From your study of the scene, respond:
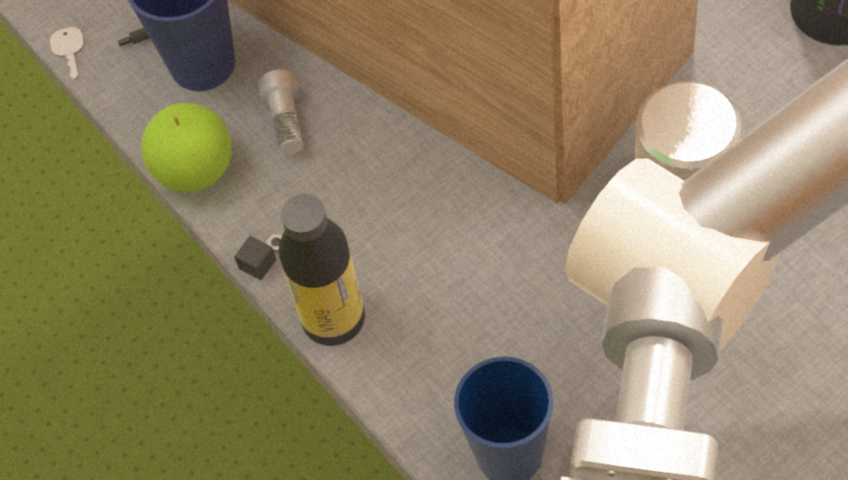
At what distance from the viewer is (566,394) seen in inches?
49.26

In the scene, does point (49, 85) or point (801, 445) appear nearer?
point (801, 445)

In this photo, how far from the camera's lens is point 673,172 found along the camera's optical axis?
4.007ft

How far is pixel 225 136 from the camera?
1335 millimetres

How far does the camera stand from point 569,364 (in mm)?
1263

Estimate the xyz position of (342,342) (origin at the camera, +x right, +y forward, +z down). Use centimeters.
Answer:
(-6.1, 128.5, 7.6)

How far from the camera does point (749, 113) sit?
1356mm

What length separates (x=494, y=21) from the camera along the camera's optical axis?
3.865 feet

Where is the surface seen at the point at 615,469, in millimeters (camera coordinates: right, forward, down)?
(112, 1011, 134)

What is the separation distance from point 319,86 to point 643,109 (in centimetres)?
29.7

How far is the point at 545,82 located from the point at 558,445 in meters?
0.26

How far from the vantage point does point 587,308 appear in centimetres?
128.4

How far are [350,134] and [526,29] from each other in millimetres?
262

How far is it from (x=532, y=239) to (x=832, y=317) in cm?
23.0

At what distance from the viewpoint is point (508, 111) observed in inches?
49.86

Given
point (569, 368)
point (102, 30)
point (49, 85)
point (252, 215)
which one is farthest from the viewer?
point (49, 85)

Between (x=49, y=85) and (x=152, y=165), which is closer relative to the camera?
(x=152, y=165)
